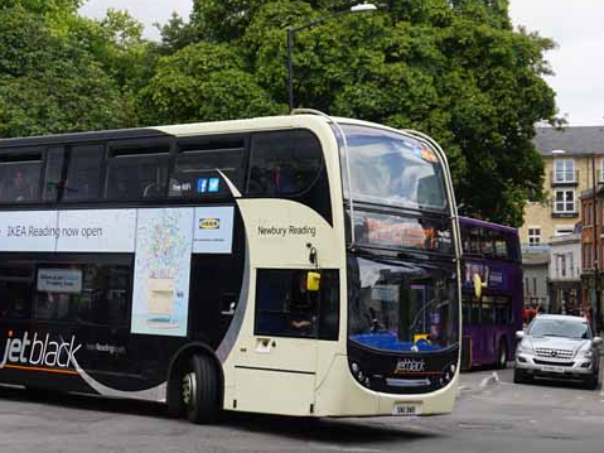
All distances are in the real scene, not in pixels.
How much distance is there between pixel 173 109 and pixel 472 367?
47.0 feet

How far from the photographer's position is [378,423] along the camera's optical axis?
18.1 m

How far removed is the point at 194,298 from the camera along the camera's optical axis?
16700 millimetres

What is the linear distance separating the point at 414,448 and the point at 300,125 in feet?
14.6

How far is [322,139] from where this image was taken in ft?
50.4

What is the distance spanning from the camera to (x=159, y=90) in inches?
1632

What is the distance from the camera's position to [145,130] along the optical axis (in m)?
17.9

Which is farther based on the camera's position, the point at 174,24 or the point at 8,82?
the point at 174,24

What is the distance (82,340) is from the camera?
1819cm

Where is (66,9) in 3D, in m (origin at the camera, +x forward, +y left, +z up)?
(64.80, 12.90, 11.87)

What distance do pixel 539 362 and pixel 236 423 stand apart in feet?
44.4

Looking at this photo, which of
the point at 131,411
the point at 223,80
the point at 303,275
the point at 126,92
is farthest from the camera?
the point at 126,92

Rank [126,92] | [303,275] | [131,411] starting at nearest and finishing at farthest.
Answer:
[303,275] < [131,411] < [126,92]

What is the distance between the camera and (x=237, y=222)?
16.2 m

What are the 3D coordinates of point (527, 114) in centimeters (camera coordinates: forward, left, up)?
(4414, -838, 416)

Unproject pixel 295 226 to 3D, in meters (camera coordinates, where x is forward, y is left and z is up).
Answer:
(15.46, 0.08, 0.00)

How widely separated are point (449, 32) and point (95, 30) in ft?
93.5

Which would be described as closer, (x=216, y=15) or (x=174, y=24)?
(x=216, y=15)

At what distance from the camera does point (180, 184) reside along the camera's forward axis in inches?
676

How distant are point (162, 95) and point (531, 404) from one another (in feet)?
72.3

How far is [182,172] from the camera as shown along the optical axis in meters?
17.2

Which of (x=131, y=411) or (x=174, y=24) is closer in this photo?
(x=131, y=411)

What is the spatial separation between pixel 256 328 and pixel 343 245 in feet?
6.09
